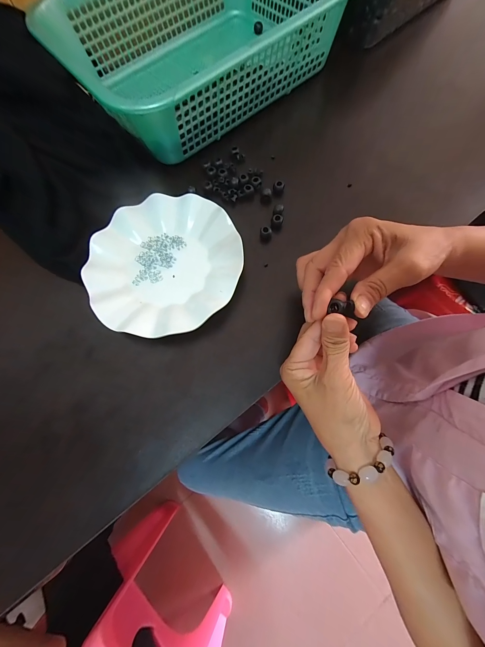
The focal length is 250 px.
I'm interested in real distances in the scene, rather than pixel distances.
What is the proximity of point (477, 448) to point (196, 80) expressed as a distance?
0.413 metres

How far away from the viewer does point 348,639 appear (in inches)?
37.70

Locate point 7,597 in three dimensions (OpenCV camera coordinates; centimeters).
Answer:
(-21.3, 24.8, 22.9)

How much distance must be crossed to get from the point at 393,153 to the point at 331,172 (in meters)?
0.093

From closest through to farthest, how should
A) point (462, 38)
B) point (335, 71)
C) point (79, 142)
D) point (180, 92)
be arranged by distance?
point (180, 92) < point (79, 142) < point (335, 71) < point (462, 38)

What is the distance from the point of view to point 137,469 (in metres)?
0.250

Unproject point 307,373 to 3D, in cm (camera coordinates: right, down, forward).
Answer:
(5.7, 4.4, 22.1)

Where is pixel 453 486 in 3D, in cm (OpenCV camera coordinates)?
(14.9, 11.5, 17.8)

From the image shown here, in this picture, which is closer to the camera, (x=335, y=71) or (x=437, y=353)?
(x=437, y=353)

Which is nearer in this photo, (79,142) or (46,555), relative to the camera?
(46,555)

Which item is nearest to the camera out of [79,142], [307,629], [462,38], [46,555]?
[46,555]

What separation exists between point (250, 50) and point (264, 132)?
0.108 m

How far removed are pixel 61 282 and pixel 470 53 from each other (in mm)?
868

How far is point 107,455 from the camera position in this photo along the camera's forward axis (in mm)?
258

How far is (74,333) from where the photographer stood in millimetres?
303

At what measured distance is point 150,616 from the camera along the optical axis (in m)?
0.540

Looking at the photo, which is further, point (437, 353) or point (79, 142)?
point (79, 142)

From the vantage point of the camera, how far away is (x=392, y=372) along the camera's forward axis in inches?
12.79

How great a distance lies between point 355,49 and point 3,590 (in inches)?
32.98

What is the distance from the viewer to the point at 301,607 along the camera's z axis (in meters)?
1.002

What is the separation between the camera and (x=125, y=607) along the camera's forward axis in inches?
19.42

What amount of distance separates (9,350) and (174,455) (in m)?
0.233

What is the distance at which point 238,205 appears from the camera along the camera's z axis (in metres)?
0.341
